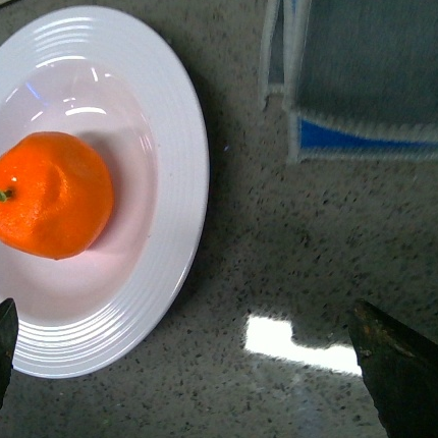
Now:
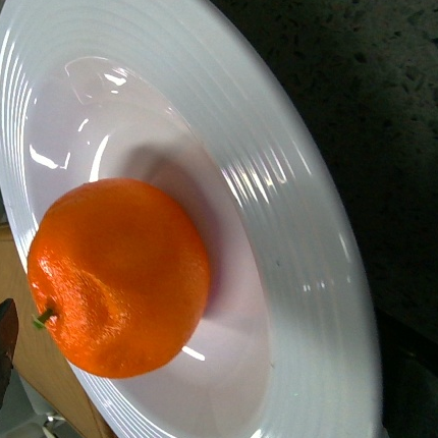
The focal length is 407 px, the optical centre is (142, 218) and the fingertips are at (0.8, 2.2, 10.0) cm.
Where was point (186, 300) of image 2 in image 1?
[101, 210]
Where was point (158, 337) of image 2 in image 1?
[78, 226]
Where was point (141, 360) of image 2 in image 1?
[59, 241]
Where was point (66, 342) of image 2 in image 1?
[12, 216]
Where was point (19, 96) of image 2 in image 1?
[20, 69]
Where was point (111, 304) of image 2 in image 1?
[63, 190]
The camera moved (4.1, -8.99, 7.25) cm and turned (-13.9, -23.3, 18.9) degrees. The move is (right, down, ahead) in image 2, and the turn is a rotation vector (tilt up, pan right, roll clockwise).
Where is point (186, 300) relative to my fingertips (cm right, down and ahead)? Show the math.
In image 1: (101, 210)
Lens distortion: small
Corrected for the turn = (101, 210) rotated by (13.9, 23.3, -18.9) degrees = (252, 93)
Disparity in y = 93 - 300 = -207 px
Pixels from centre = 93 - 218 = -125 px
Depth = (focal length * move down - pixels from centre * move ahead) / disparity = (407 * (-8.99) - (-125) * 7.25) / (-207) = (-3658.93 - (-906.25)) / (-207) = -2752.68 / (-207) = 13.3 cm
Right of the camera = (x - centre x) * depth / focal length = (186 - 142) * 13.3 / 407 = 1.4 cm
Down from the camera = (y - centre y) * depth / focal length = (300 - 218) * 13.3 / 407 = 2.7 cm
From the fingertips = (right, down, depth) - fingertips = (1.4, 2.7, 13.3) - (0.8, 2.2, 10.0) = (0.6, 0.5, 3.3) cm
Would the fingertips close on that exact spot? no
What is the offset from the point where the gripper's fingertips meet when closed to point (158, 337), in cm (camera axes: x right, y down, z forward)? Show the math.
In image 1: (78, 226)
Lens distortion: small
Corrected for the turn = (78, 226) rotated by (13.9, 23.3, -18.9) degrees = (234, 118)
Disparity in y = 118 - 337 = -219 px
Pixels from centre = 118 - 218 = -100 px
Depth = (focal length * move down - pixels from centre * move ahead) / disparity = (407 * (-8.99) - (-100) * 7.25) / (-219) = (-3658.93 - (-725)) / (-219) = -2933.93 / (-219) = 13.4 cm
Right of the camera = (x - centre x) * depth / focal length = (158 - 142) * 13.4 / 407 = 0.5 cm
Down from the camera = (y - centre y) * depth / focal length = (337 - 218) * 13.4 / 407 = 3.9 cm
From the fingertips = (right, down, depth) - fingertips = (0.5, 3.9, 13.4) - (0.8, 2.2, 10.0) = (-0.3, 1.7, 3.4) cm
Would the fingertips close on that exact spot? no
